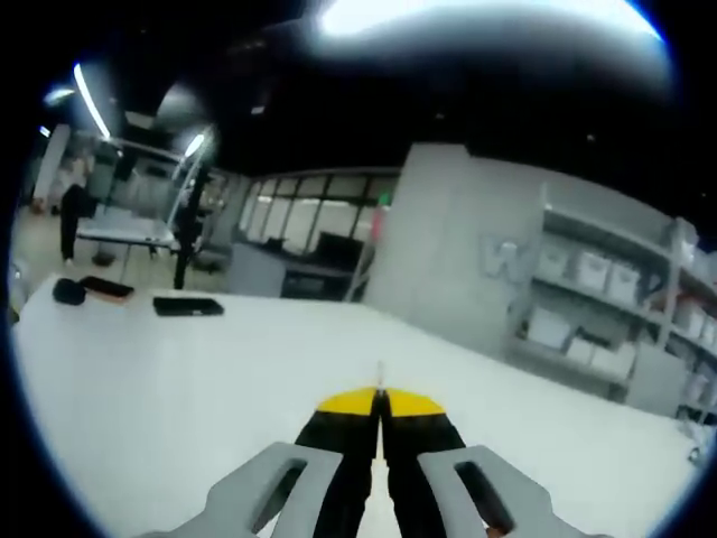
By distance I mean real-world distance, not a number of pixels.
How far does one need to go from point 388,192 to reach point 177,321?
381.4 cm

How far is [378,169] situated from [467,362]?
378.2 centimetres

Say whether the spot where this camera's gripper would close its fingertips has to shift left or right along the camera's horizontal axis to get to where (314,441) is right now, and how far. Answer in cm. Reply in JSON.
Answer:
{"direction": "left", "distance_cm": 3.0}

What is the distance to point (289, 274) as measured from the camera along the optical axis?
2.16m

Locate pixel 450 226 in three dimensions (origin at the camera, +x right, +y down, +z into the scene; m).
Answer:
(1.021, -0.673, 2.962)

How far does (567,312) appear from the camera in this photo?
2.09 metres

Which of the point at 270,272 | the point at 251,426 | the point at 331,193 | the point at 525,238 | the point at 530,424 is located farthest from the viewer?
the point at 331,193

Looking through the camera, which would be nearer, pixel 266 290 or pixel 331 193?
pixel 266 290

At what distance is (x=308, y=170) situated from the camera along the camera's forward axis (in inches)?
182.67

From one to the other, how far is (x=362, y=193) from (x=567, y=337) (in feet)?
12.28

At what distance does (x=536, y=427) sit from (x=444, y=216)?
9.743 ft

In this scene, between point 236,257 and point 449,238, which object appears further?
point 449,238

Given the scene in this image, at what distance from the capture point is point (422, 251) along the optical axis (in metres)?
3.08

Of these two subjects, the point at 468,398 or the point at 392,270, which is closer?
the point at 468,398

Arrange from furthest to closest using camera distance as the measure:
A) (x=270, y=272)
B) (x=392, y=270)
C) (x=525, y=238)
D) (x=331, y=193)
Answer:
(x=331, y=193) > (x=392, y=270) > (x=525, y=238) > (x=270, y=272)

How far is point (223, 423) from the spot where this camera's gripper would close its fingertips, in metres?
0.21

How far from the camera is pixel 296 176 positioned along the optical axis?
15.368 ft

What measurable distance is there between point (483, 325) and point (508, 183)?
2.42m

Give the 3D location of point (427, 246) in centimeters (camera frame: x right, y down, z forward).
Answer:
(71.3, -42.3, 306.3)

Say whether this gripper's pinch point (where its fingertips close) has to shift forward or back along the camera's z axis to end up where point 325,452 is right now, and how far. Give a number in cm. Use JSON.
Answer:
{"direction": "back", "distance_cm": 7.4}

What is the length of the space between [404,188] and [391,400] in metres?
3.43

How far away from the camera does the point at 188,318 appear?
36.3 cm

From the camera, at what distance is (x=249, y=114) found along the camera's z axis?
350mm

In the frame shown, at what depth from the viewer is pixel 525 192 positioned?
8.253 feet

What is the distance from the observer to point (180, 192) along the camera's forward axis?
358mm

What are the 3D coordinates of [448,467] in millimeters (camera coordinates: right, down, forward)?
(20, 49, 45)

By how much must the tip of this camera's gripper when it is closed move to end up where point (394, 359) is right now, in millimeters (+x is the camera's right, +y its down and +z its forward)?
(41, 141, 421)
